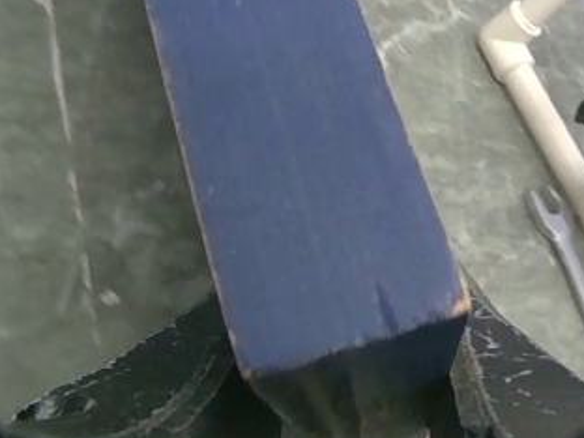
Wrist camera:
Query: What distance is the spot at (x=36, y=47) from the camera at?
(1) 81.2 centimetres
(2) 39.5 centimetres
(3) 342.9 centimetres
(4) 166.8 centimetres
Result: 2
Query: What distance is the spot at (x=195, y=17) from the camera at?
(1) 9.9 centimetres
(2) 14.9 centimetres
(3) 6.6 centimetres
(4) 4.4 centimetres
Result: 1
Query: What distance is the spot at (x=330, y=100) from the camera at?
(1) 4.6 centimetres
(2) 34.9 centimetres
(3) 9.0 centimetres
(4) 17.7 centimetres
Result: 3
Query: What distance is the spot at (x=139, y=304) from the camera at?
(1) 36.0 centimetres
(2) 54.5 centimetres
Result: 1
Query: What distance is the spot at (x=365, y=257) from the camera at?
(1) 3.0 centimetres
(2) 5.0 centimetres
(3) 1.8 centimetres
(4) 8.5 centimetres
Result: 4
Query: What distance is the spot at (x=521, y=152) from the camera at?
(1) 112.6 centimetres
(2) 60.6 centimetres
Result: 2
